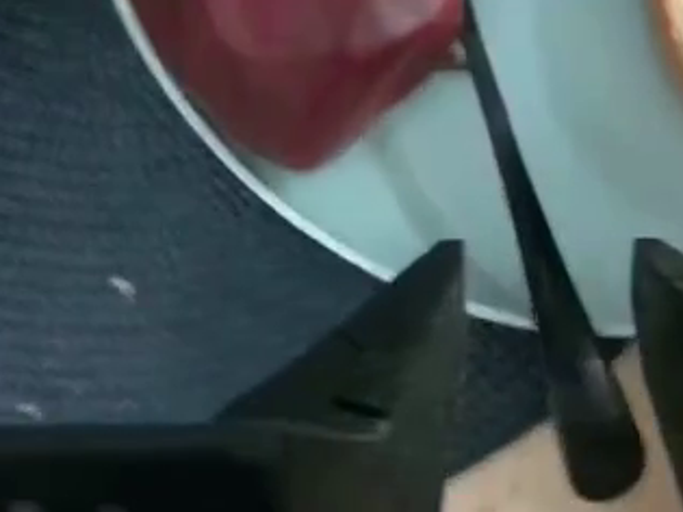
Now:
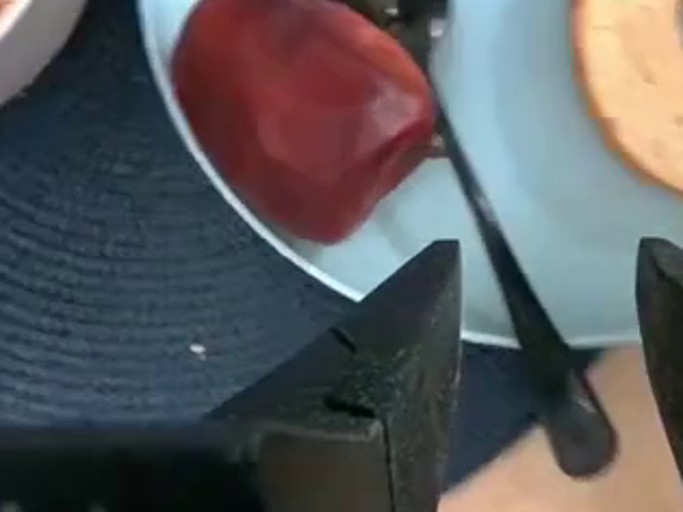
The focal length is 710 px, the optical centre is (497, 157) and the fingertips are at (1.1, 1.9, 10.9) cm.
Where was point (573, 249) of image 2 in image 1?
[620, 210]
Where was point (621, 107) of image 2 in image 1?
out of view
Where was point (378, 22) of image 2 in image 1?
out of view
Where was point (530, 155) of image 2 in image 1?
[576, 84]
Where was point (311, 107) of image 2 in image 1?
out of view
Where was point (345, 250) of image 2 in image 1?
[323, 181]
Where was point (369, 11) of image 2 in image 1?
out of view
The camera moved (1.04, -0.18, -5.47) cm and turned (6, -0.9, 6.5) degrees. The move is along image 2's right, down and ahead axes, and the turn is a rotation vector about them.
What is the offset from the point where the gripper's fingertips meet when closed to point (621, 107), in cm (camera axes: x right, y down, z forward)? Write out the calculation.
Match in image 1: out of view, so can't triangulate
Depth ≈ 22.9 cm
Right of the camera = (x − centre x) × depth / focal length = (621 − 497) × 22.9 / 710 = 4.0 cm
Down from the camera = (y − centre y) × depth / focal length = (107 − 157) × 22.9 / 710 = -1.6 cm
Offset = (right, down, depth) − fingertips = (4.0, -1.6, 22.9) − (1.1, 1.9, 10.9) = (2.9, -3.5, 12.0) cm
Between the fingers? no
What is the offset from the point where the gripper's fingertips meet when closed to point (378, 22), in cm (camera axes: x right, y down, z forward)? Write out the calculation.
Match in image 1: out of view, so can't triangulate
Depth ≈ 21.8 cm
Right of the camera = (x − centre x) × depth / focal length = (378 − 497) × 21.8 / 710 = -3.7 cm
Down from the camera = (y − centre y) × depth / focal length = (22 − 157) × 21.8 / 710 = -4.1 cm
Offset = (right, down, depth) − fingertips = (-3.7, -4.1, 21.8) − (1.1, 1.9, 10.9) = (-4.8, -6.0, 10.9) cm
Between the fingers? no
